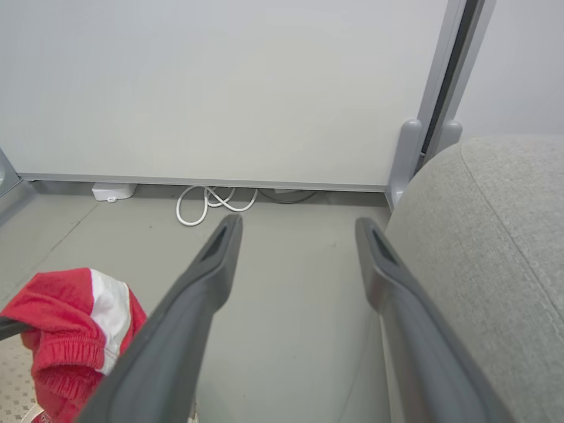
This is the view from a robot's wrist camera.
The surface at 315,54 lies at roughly 49 cm from the camera.
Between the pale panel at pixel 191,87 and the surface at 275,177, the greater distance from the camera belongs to the surface at 275,177.
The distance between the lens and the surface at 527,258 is 16 cm.
